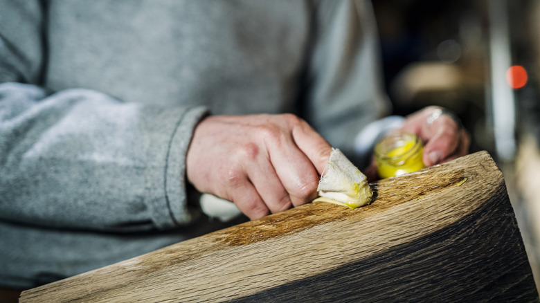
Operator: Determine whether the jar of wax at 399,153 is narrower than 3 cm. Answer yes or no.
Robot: no
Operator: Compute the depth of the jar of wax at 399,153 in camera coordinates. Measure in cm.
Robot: It's about 32.2 cm away.
